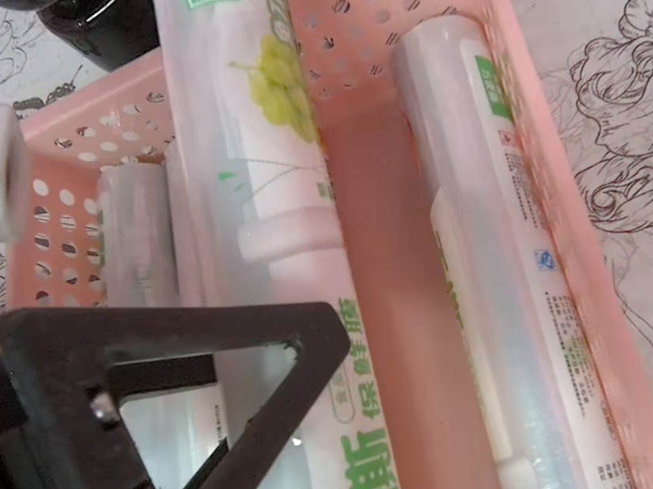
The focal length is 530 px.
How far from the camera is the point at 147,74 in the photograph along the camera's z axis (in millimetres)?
272

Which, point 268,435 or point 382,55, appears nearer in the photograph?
point 268,435

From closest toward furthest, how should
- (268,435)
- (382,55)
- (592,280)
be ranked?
(268,435) → (592,280) → (382,55)

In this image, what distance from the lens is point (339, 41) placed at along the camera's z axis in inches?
10.43

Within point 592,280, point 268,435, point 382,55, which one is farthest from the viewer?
point 382,55

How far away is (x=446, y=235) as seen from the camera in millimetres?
227

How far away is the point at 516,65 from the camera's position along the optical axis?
189 mm

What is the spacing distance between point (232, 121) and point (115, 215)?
0.156 meters

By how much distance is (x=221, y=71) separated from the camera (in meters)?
0.172

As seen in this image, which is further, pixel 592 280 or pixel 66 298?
pixel 66 298

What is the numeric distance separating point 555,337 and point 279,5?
5.94 inches

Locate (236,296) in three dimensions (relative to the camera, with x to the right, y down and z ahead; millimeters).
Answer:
(-26, 15, 159)

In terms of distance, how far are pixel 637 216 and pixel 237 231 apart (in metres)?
0.185

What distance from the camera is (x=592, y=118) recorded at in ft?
0.831

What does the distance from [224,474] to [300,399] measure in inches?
0.98

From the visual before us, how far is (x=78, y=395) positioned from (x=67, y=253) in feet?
0.712

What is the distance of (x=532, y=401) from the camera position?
19.0cm

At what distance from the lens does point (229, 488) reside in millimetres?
107

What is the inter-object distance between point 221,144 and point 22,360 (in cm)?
8.6

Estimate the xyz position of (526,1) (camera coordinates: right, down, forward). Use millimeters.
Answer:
(111, -124, 285)

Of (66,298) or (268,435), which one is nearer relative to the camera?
(268,435)

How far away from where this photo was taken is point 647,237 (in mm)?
228

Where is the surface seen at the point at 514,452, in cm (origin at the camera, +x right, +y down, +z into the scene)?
(7.2, 7.4, 19.1)
